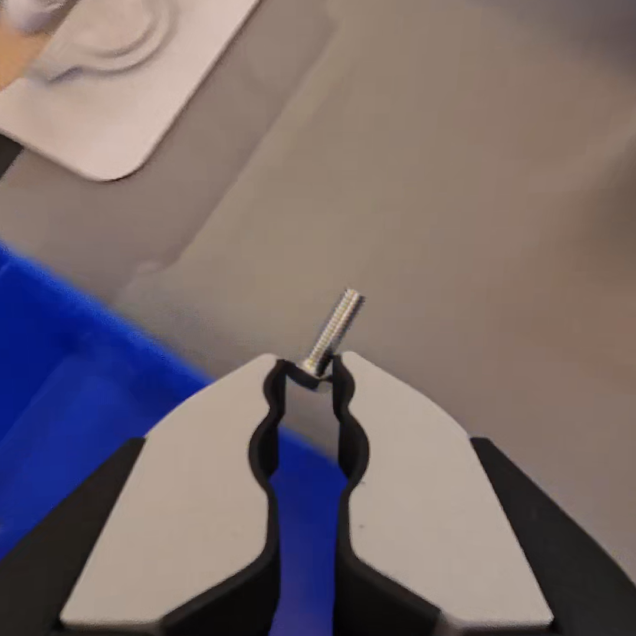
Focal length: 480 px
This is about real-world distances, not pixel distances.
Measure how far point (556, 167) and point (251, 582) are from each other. around 340 mm
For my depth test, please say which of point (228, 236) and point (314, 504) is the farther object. point (228, 236)
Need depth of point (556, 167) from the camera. around 330 mm
